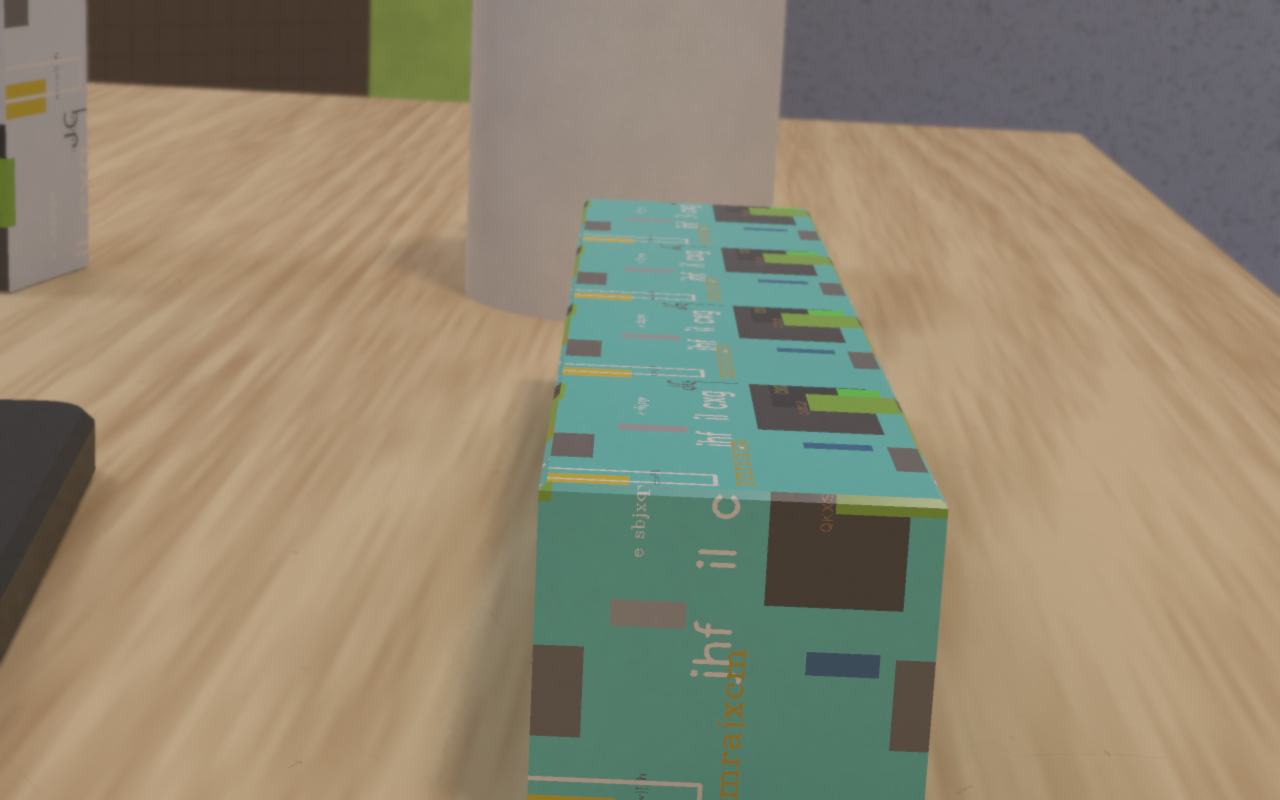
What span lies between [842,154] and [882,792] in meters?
0.61

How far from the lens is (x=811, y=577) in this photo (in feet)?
0.79

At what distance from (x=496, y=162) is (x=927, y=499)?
300mm

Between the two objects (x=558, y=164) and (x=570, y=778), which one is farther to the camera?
(x=558, y=164)

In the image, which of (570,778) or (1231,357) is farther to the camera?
(1231,357)

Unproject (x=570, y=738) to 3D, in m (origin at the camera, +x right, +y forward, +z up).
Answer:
(-0.008, 0.246, -0.037)

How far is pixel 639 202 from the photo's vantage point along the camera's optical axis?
434mm

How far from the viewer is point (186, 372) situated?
17.94 inches

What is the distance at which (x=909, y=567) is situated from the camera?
24.1 centimetres

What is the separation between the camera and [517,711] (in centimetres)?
28.5

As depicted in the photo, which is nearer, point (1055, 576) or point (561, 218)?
point (1055, 576)

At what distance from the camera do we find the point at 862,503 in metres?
0.24

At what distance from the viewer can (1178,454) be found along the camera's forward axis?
0.43m

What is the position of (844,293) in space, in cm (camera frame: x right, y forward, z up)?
(3.2, 35.2, 1.7)

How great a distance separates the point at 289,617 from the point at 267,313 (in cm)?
20.9

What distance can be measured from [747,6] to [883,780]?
0.979ft

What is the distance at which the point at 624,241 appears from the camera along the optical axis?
390 millimetres

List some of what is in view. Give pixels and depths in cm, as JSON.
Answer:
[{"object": "mug", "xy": [608, 125], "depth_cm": 51.0}]
